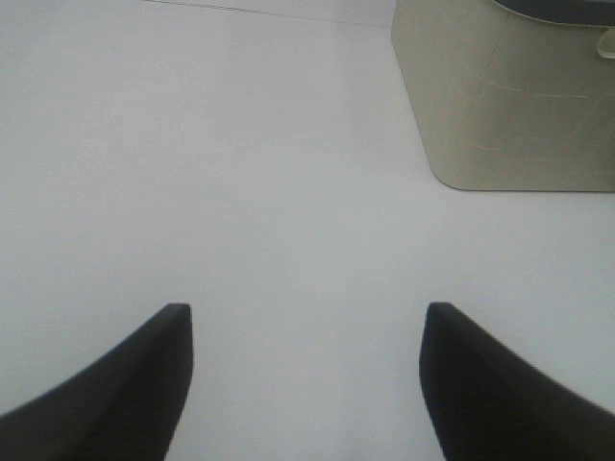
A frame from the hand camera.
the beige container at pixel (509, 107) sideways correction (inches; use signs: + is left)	-6.5
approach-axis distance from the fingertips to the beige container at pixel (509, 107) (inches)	11.1
